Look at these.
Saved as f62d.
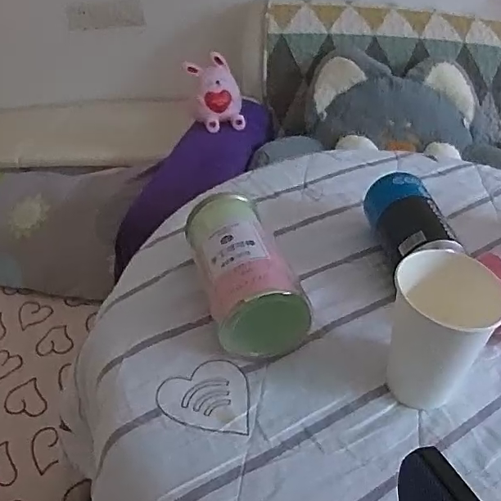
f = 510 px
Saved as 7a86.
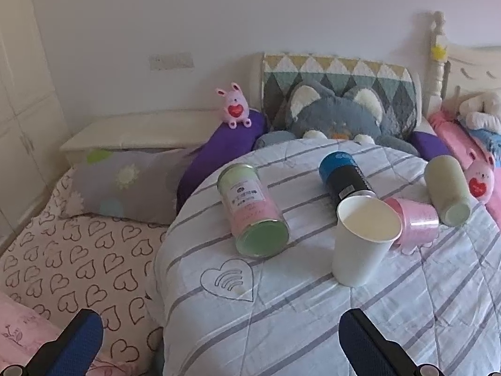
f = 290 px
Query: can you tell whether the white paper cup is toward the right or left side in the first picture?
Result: Right
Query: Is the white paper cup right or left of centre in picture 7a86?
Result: Right
